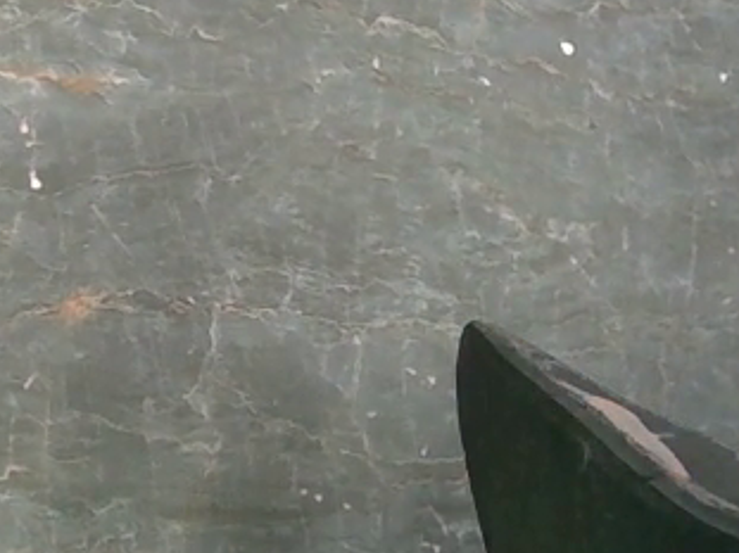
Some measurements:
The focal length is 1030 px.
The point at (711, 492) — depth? ~9.4cm.
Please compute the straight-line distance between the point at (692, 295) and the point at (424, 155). ~16.1cm.
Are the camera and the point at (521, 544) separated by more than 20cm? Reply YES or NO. NO.
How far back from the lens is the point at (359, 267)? ~48.5cm.
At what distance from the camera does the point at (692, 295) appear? ~56.4cm.
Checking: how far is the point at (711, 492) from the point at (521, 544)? ~3.8cm.
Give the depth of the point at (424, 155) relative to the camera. ~50.9cm.
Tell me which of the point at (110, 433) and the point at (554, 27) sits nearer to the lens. The point at (110, 433).
